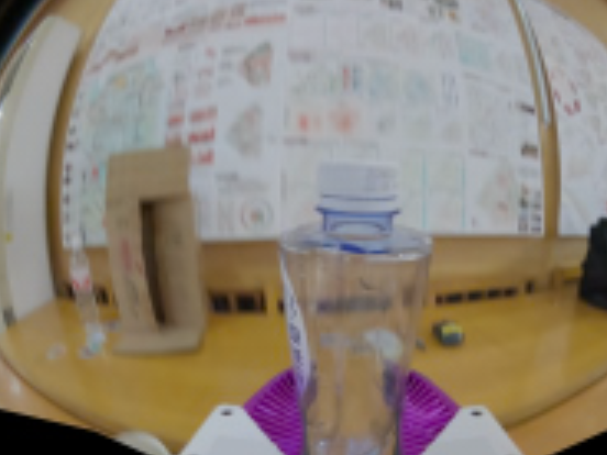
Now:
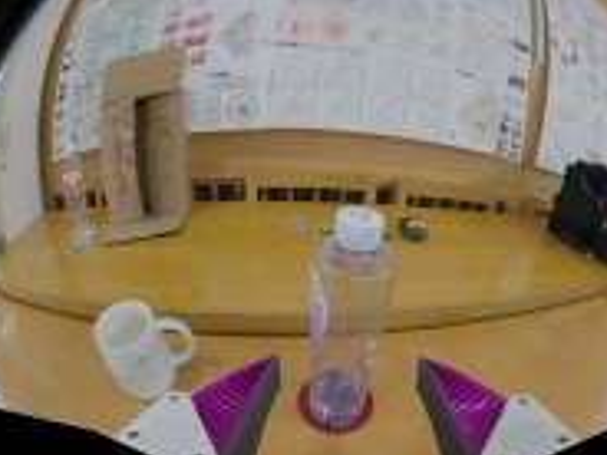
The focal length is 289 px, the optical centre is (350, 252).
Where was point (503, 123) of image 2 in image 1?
[522, 198]
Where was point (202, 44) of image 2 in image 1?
[209, 141]
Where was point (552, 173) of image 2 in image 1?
[575, 237]
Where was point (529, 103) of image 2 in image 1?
[543, 169]
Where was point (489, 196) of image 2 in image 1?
[517, 277]
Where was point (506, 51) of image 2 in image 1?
[514, 117]
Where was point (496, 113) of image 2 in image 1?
[514, 189]
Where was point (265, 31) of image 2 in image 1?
[272, 127]
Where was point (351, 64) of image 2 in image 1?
[364, 160]
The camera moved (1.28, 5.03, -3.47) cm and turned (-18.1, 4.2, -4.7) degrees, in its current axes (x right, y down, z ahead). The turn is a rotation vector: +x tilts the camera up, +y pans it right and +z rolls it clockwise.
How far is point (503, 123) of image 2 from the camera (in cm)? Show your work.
Match in image 1: (522, 198)
Lens distortion: too large to triangulate
Depth by eye: about 77.3 cm
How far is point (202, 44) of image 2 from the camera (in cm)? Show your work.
Match in image 1: (209, 141)
Lens distortion: too large to triangulate
Depth by eye: about 52.7 cm
